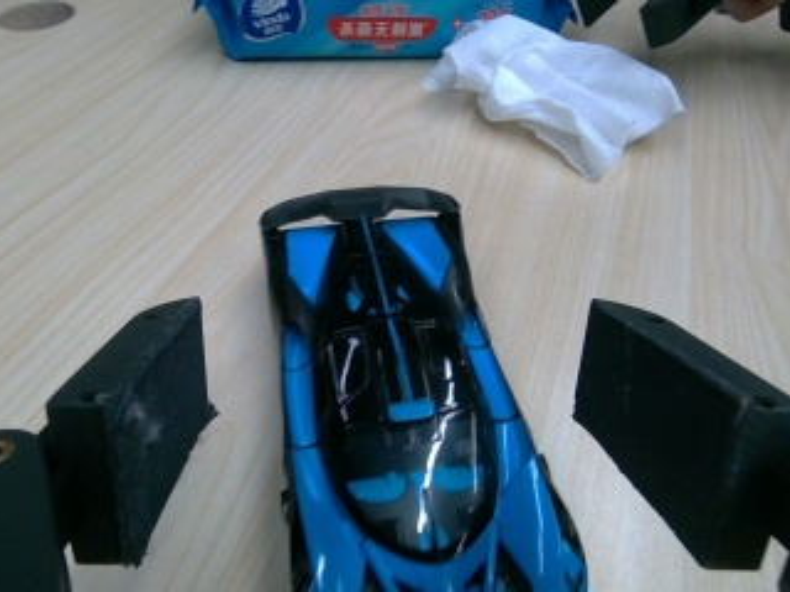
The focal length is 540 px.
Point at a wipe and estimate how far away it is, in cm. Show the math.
Pixel: (569, 87)
Edge pixels: (460, 33), (640, 135)
Size in pixels = sqrt((640 - 460)**2 + (135 - 33)**2) = 207 px
Physical size ~ 10.1 cm
Distance = focal length * physical size / size in pixels = 540 * 10.1 / 207 = 26.3 cm
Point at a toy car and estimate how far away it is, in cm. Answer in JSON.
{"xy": [423, 509], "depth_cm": 12.4}
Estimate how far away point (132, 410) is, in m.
0.069
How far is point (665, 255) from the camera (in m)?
0.216
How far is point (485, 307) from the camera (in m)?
0.197
